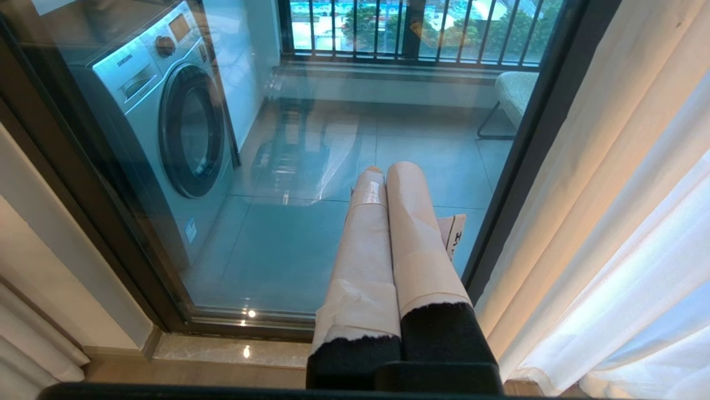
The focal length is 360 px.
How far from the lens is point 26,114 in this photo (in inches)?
25.17

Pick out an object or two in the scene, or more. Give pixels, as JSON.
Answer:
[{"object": "silver washing machine", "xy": [166, 123]}]

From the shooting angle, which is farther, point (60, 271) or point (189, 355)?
point (189, 355)

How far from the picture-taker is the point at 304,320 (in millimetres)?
1200

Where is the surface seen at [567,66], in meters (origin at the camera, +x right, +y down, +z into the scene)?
(0.347, -0.225, 0.578)

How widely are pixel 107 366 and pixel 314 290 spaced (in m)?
0.742

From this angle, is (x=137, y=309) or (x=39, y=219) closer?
(x=39, y=219)

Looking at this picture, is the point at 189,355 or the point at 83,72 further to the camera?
the point at 189,355

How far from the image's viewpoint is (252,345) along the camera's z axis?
1.201 m

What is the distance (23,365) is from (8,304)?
0.174m

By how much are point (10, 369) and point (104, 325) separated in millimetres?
206

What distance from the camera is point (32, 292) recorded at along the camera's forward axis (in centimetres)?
90.2

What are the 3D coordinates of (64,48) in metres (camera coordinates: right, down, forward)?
(-0.499, -0.264, 0.591)

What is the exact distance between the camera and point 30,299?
926 millimetres

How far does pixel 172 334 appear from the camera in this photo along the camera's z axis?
48.08 inches

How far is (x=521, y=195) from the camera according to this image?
74.7cm

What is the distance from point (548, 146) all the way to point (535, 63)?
0.506 ft

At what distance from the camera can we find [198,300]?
3.838 feet
